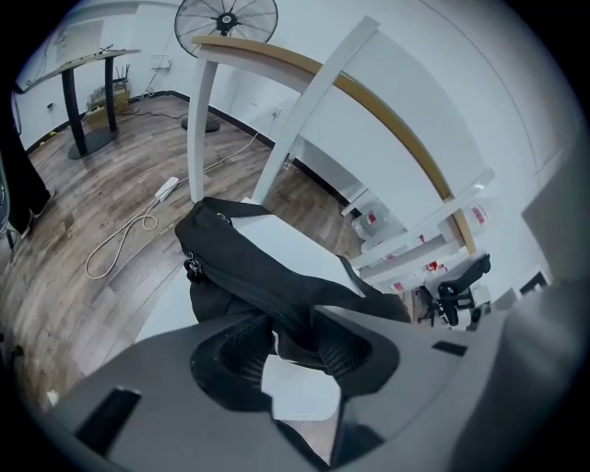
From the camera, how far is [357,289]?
1.154 feet

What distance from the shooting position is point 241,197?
0.92 meters

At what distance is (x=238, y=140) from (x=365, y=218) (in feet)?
5.19

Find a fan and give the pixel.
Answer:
[227, 18]

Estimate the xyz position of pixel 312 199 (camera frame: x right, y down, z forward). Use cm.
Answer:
(15.9, -35.3, 130.4)

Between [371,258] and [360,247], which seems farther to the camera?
[360,247]

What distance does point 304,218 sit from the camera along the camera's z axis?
3.667 feet

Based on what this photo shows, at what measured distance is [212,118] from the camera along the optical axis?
4.256 feet

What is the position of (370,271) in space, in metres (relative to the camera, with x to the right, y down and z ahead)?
(0.313, 0.149, 0.545)

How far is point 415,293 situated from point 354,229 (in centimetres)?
144.5

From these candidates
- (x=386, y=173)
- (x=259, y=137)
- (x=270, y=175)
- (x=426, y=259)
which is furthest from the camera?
(x=259, y=137)

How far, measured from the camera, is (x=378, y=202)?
126.9cm

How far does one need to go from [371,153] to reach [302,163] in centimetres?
139.0

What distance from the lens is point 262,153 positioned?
1.33 metres

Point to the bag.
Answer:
(248, 268)

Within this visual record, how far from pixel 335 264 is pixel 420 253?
12.30 inches

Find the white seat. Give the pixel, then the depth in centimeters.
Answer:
(286, 242), 32.4 centimeters

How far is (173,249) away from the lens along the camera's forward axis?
56.6 cm

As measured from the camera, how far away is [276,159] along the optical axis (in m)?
0.25

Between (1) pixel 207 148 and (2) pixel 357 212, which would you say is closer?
(1) pixel 207 148
